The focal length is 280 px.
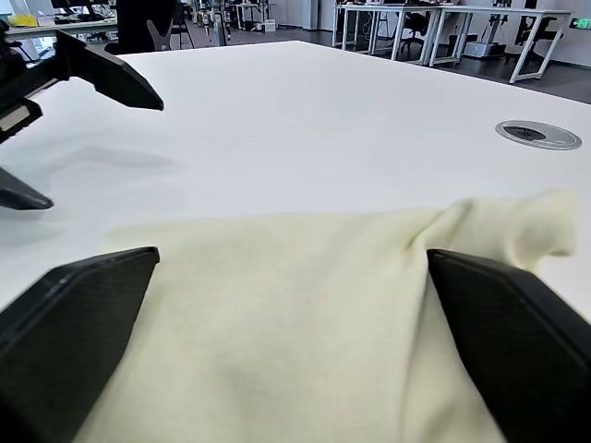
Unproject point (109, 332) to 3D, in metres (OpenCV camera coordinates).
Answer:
(-0.048, 0.025, 0.073)

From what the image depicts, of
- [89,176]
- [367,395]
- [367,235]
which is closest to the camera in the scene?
[367,395]

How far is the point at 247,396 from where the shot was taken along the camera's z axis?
0.238 feet

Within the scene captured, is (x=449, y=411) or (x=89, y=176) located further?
(x=89, y=176)

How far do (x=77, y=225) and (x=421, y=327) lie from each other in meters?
0.177

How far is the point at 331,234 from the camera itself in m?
0.114

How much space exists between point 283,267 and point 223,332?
0.030 metres

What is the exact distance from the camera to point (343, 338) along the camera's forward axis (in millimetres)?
83

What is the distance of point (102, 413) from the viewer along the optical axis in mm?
73

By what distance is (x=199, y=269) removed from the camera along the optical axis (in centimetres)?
10.4

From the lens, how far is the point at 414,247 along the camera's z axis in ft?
0.324

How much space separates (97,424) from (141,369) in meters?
0.015

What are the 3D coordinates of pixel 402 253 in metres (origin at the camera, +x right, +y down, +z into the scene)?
(0.038, 0.006, 0.099)

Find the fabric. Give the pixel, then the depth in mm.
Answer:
(295,305), 86 mm

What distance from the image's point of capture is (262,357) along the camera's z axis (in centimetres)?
7.7

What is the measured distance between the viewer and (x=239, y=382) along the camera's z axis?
0.075 meters

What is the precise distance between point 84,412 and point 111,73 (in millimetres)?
220
